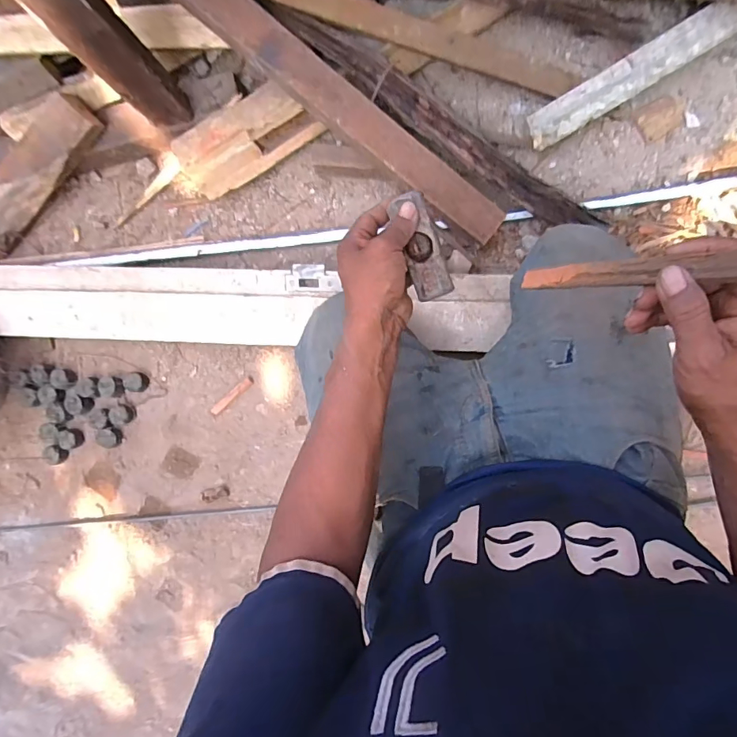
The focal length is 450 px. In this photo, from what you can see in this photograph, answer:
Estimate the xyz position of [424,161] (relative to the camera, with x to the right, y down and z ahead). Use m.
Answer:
(0.085, -0.292, 0.667)

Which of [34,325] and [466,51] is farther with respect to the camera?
[34,325]

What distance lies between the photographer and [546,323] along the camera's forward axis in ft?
1.69

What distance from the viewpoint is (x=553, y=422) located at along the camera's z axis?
0.47 metres

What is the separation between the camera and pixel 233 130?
0.74 metres

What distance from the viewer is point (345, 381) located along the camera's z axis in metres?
0.39

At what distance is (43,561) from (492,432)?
89.4 cm

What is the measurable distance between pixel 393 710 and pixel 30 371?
925 mm

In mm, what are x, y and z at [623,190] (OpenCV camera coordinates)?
(420, -287, 722)

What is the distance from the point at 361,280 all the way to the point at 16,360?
793mm

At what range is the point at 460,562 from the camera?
0.28 metres

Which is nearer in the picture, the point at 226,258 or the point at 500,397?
the point at 500,397

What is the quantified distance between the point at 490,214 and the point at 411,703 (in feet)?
2.05

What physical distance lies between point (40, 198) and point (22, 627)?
2.556 ft

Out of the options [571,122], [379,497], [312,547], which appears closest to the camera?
[312,547]

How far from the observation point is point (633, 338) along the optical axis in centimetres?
46.4

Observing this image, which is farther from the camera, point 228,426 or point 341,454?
point 228,426

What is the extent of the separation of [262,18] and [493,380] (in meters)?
0.57

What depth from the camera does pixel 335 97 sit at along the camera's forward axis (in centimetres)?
65.9

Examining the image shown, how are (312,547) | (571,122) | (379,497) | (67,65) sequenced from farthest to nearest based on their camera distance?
(67,65) → (571,122) → (379,497) → (312,547)

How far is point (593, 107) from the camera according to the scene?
2.250 feet

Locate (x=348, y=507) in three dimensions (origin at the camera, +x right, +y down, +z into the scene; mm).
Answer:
(-14, 117, 374)

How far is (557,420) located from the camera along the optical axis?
1.540 feet
